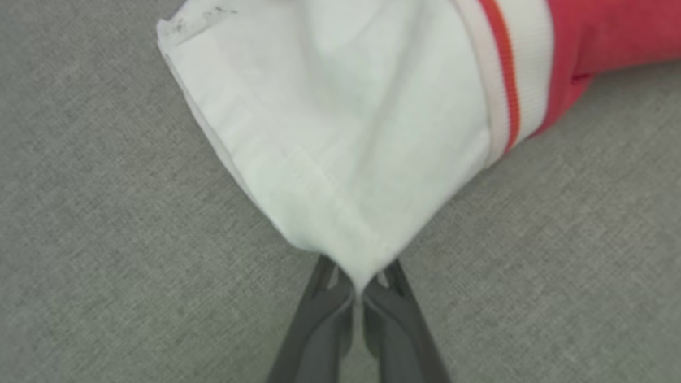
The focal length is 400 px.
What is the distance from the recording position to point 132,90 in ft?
0.476

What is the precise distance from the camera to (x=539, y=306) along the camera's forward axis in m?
0.120

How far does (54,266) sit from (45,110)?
0.194ft

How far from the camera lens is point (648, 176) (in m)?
0.126

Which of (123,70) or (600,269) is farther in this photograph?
(123,70)

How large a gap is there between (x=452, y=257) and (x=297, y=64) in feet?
0.263

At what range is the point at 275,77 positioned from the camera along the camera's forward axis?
132mm

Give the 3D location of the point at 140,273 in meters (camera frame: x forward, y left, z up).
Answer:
(0.128, 0.066, -0.027)

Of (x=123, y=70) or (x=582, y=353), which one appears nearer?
(x=582, y=353)

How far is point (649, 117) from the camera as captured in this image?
13.0 cm

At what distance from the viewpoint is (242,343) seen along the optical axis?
121 millimetres

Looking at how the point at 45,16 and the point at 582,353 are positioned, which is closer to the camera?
the point at 582,353

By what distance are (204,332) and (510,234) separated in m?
0.102

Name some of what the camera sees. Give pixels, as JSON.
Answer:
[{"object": "white sleeve", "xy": [344, 119]}]

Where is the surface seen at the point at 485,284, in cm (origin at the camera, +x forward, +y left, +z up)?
(12.1, -4.5, -2.9)

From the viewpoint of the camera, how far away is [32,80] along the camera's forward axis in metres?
0.151

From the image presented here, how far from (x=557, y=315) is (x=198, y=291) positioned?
0.371 feet

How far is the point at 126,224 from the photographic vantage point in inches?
5.23
